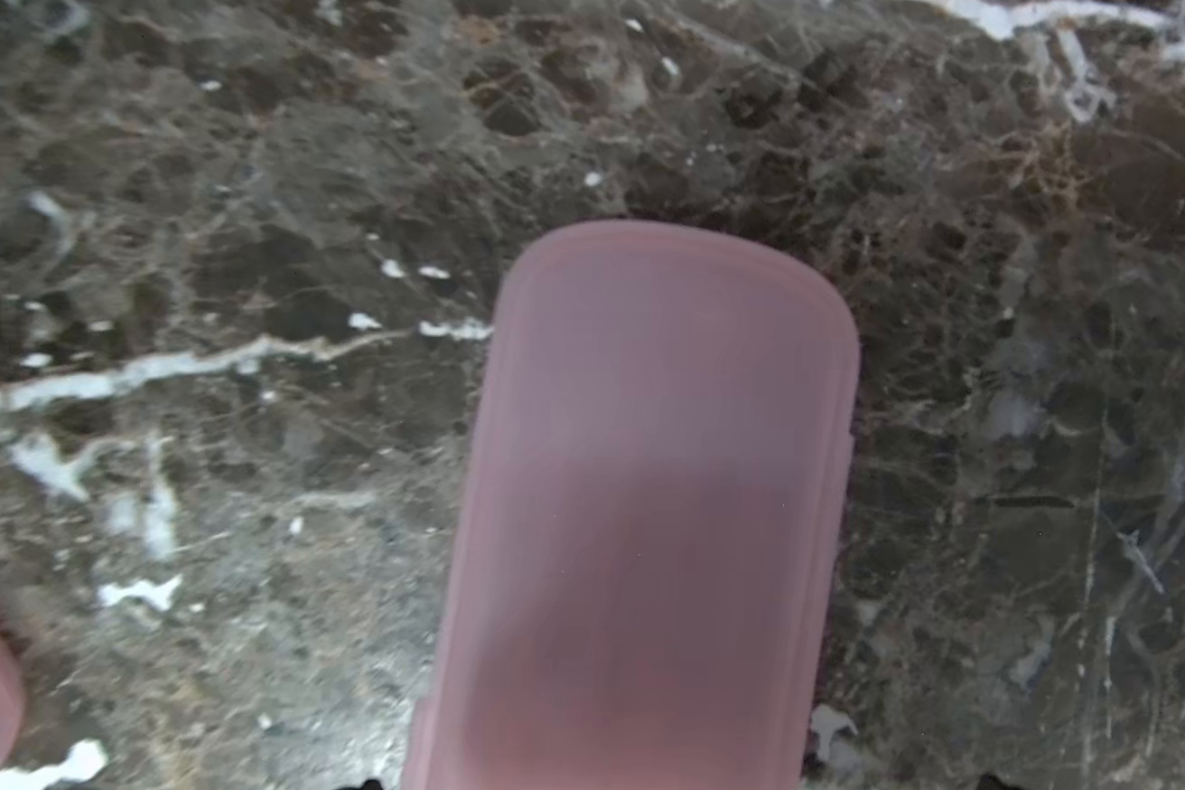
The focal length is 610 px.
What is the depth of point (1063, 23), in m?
0.136
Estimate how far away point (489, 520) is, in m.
0.138
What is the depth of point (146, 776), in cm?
14.0
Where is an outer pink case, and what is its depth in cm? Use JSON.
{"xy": [610, 722], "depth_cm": 13.5}
